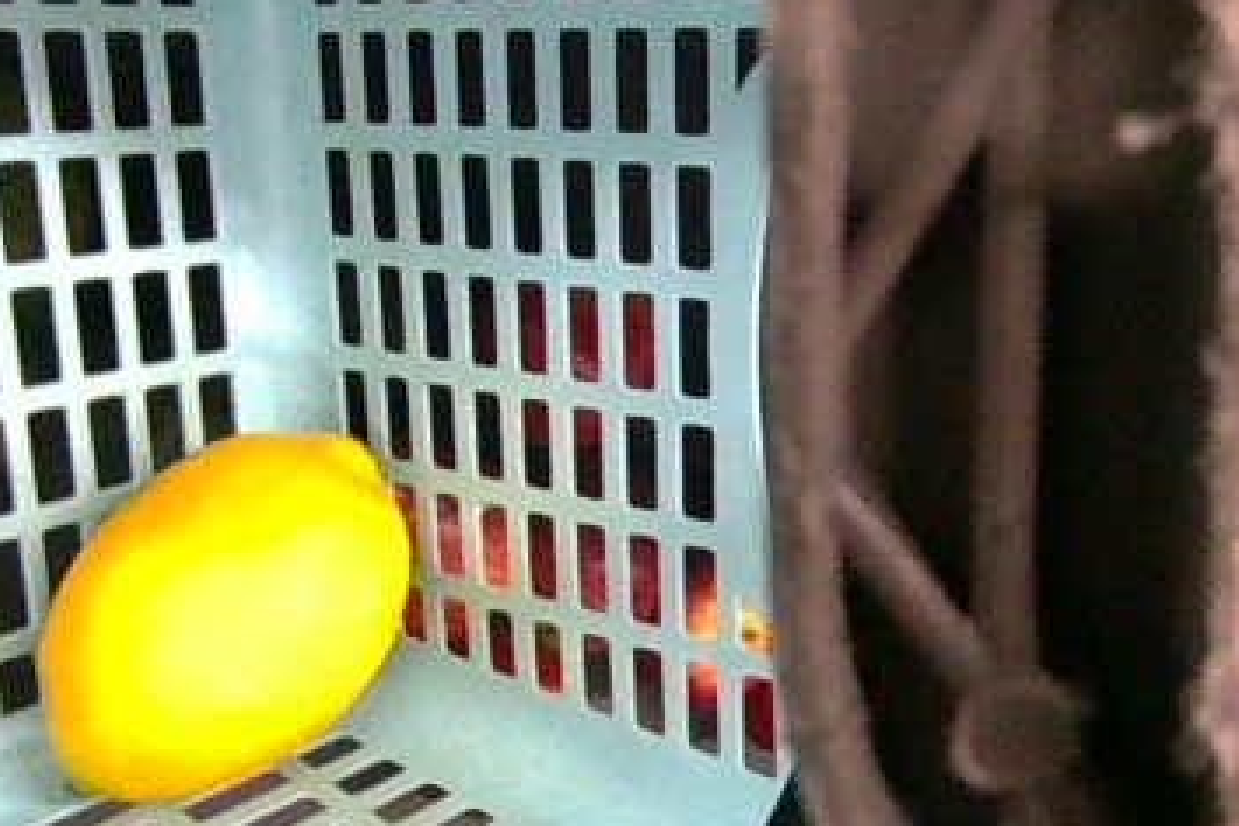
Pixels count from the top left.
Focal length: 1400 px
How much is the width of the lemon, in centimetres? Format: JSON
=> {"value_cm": 8.3}
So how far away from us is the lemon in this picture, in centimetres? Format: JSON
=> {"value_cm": 29.3}
